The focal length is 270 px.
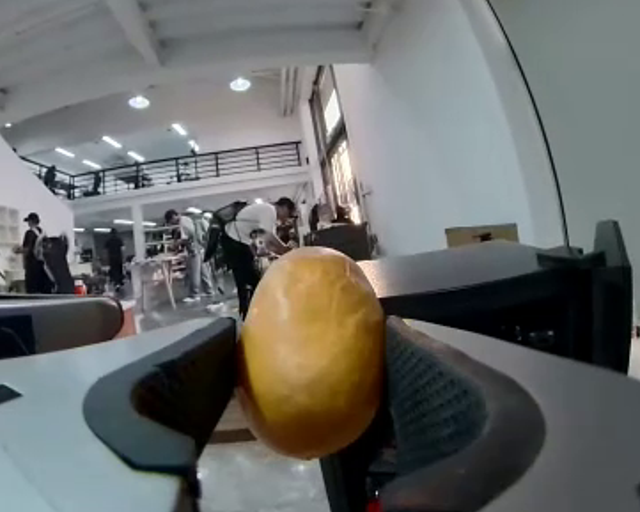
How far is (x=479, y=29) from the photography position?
1063 millimetres

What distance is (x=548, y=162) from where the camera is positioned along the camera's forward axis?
1117 mm

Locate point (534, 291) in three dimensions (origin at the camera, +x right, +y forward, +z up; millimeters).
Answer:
(273, 307, -59)

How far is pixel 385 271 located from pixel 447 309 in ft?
0.630

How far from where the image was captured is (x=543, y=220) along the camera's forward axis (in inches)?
44.39

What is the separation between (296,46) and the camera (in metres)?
2.038

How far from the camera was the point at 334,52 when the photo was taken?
2.119 metres

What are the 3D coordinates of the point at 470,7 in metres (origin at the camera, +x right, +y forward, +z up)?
(0.954, 1.054, 1.404)

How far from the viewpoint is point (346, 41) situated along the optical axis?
2132 mm

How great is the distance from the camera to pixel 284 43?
2004mm

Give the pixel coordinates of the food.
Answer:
[311,349]

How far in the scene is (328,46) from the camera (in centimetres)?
210.7
